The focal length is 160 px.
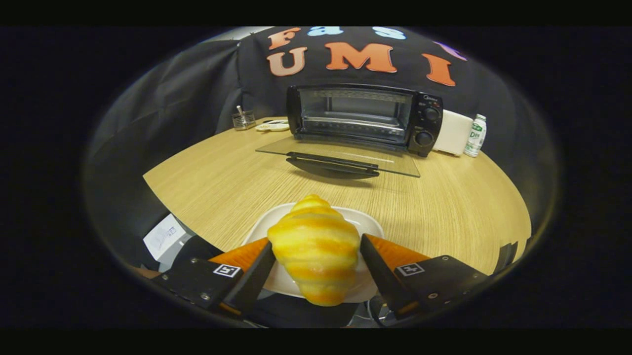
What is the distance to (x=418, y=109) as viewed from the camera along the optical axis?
242mm

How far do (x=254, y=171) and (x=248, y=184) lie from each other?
0.046 metres

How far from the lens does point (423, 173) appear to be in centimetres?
27.7

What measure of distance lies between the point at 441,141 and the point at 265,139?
0.513 meters

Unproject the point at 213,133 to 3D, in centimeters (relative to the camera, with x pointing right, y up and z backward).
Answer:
(-73.8, 39.7, -88.3)

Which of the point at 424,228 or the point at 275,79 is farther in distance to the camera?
the point at 275,79

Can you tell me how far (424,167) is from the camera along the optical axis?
29.5cm

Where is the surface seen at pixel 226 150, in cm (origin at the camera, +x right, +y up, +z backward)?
(-27.8, 11.6, -41.5)

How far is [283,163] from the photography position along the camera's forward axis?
1.058 feet

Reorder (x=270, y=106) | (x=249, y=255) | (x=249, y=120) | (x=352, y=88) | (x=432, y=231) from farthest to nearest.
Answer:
1. (x=270, y=106)
2. (x=249, y=120)
3. (x=352, y=88)
4. (x=432, y=231)
5. (x=249, y=255)

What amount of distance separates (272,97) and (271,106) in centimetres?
7.3

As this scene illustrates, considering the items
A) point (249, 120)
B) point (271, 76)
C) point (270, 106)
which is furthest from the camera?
point (270, 106)

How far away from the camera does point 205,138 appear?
850mm

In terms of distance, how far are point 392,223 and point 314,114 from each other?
0.370 m

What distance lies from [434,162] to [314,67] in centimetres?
82.2

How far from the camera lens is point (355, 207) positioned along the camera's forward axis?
0.218m

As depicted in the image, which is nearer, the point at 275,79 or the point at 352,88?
the point at 352,88

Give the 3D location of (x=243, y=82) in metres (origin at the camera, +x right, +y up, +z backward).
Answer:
(-0.541, 0.821, -0.812)

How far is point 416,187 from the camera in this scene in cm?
24.0

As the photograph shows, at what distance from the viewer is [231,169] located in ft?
1.054

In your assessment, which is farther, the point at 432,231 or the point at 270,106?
the point at 270,106

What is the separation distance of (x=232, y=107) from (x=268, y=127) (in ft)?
2.118

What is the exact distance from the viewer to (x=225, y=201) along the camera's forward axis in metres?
0.232
